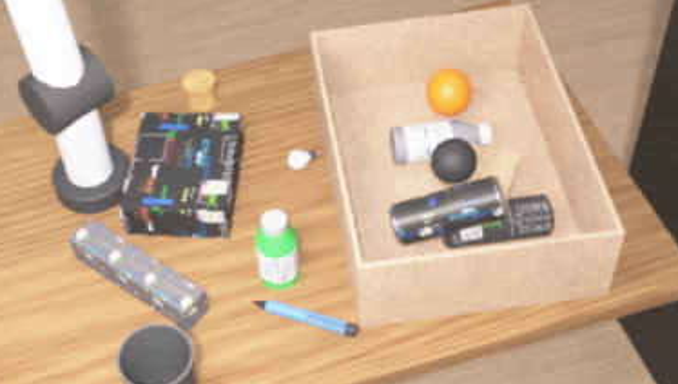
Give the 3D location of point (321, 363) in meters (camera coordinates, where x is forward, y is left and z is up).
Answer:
(1.258, 0.021, -0.200)

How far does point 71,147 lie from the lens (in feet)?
4.388

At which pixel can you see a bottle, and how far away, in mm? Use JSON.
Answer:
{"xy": [278, 250], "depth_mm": 1267}

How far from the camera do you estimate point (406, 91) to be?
1.539 m

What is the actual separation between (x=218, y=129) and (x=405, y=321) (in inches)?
14.37

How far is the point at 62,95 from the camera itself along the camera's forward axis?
1.259 m

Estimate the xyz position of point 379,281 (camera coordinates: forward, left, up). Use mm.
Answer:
(1222, -45, -101)

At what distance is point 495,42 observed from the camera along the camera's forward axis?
151.4 cm

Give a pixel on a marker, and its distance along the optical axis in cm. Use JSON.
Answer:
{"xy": [309, 317], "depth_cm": 128.2}

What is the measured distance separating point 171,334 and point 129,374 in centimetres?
6.4

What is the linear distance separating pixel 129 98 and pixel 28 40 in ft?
1.131

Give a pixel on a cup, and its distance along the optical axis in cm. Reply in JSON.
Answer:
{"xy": [158, 366], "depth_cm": 121.2}

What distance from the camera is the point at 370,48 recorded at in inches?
58.43

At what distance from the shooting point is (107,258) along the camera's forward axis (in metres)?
1.310

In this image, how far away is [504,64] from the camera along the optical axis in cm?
154.9

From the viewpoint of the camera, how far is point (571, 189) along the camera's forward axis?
1377 mm

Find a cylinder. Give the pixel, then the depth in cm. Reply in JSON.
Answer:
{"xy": [200, 91], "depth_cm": 150.0}

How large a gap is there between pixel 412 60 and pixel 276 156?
23.7 centimetres
